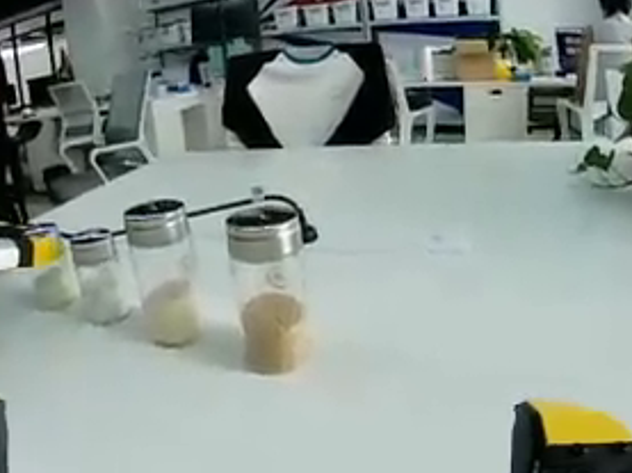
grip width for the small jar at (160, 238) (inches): 2.0
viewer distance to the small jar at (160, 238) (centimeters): 37.9
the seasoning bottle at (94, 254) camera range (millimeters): 432
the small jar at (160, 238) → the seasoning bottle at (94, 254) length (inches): 3.7
